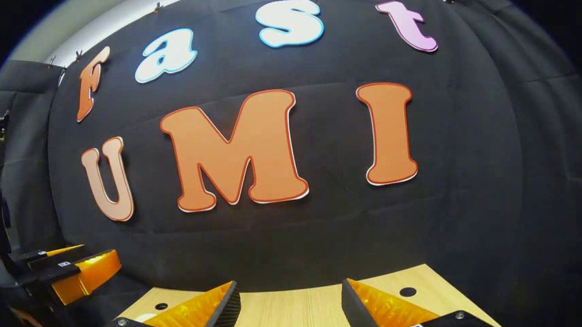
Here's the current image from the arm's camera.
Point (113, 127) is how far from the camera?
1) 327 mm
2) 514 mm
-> 2
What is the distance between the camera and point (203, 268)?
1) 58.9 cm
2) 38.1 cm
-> 1
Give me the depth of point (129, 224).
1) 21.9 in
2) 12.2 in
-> 1
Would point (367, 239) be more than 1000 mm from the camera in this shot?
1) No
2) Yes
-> 1
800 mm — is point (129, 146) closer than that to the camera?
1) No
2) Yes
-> 2
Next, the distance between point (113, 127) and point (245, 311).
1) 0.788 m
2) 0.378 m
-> 1
